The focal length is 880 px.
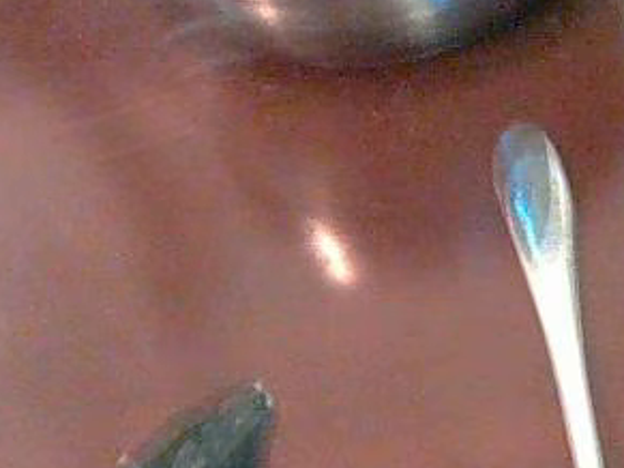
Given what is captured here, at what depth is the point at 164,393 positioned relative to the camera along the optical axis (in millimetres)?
213

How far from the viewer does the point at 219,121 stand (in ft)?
0.895

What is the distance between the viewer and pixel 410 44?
0.803 feet

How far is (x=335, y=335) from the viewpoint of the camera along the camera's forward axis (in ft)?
0.682

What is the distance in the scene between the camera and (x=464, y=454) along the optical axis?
17.7cm

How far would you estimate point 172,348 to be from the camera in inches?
8.70

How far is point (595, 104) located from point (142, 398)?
139 millimetres

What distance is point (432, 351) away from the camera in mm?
196

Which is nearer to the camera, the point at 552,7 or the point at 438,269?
the point at 438,269

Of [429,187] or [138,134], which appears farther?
[138,134]

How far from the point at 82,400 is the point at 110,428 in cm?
1.3

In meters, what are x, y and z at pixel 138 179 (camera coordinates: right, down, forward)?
(-0.049, -0.016, 0.267)

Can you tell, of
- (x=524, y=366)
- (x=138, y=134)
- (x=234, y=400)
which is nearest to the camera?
(x=234, y=400)

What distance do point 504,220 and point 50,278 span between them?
0.125 metres

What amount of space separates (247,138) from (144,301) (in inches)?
2.34

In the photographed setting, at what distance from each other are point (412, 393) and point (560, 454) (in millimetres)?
36

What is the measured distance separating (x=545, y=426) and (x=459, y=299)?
40mm

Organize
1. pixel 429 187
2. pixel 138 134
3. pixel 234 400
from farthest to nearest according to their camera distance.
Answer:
pixel 138 134 → pixel 429 187 → pixel 234 400

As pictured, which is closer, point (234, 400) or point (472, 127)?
point (234, 400)

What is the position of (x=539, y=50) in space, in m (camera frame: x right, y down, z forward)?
(0.066, -0.053, 0.248)

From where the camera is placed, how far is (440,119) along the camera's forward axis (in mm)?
243

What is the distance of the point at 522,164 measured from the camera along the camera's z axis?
222mm

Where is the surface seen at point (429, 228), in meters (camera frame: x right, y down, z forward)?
(0.030, -0.001, 0.220)
